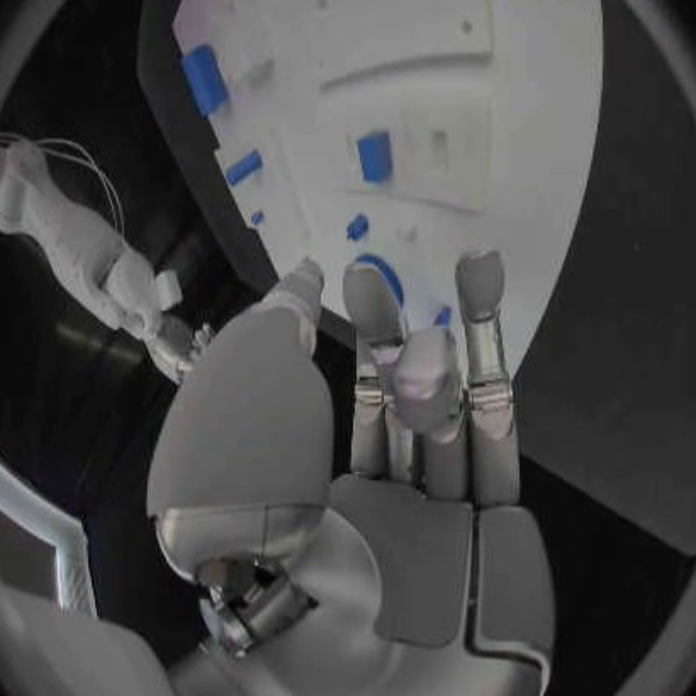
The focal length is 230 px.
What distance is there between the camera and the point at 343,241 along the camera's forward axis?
21.4cm

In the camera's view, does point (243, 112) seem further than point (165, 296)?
No

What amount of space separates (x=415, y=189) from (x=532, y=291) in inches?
3.48

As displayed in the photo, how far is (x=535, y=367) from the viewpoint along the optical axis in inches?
5.77

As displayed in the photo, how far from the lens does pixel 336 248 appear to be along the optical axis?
228mm

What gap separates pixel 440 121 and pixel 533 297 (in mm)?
100

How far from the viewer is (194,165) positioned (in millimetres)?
355

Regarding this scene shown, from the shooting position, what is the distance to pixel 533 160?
0.072m

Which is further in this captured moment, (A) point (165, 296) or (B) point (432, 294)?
(A) point (165, 296)

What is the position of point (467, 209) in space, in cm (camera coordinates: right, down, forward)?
(6.9, -6.4, 11.3)

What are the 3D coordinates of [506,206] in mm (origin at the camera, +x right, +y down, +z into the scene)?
(84, -60, 96)

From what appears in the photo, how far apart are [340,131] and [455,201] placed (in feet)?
0.271

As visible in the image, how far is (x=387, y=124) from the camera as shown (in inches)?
4.09

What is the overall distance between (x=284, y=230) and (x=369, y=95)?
17.0 centimetres

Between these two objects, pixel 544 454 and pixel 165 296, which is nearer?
pixel 544 454

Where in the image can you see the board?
(499,41)

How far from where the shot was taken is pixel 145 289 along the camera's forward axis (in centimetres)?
26.2

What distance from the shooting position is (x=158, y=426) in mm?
982
